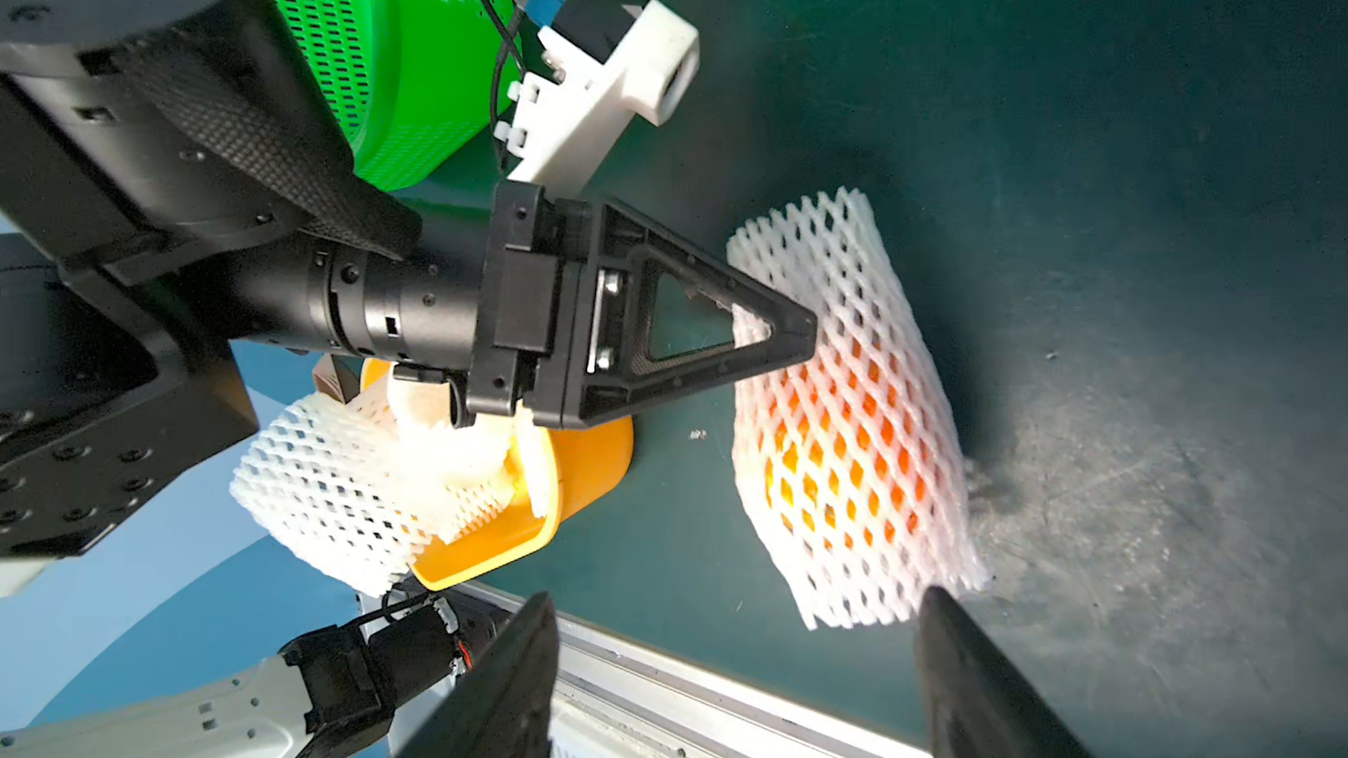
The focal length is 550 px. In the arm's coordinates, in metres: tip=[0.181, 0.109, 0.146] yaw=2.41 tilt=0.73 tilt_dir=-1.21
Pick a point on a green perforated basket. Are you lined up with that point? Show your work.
Green perforated basket: pixel (395, 32)
Spot straight below the gripper: (938, 442)
Gap right in the image ≈ -0.242 m
Gap up in the image ≈ 0.148 m
Image right, in the arm's axes = (cos(yaw), sin(yaw)) = (cos(2.41), sin(2.41)) = (-0.744, 0.668)
Image up, in the arm's axes = (-sin(yaw), cos(yaw)) = (-0.668, -0.744)
Move = gap right × image right + gap up × image up = -0.242 × (-0.744, 0.668) + 0.148 × (-0.668, -0.744) = (0.081, -0.272) m
Target = tip + move = (0.181, 0.109) + (0.081, -0.272) = (0.262, -0.163) m
Length of the move = √(0.081² + (-0.272)²) = 0.284 m
Lined up (within 0.02 m)? 0.284 ≥ 0.02, so no
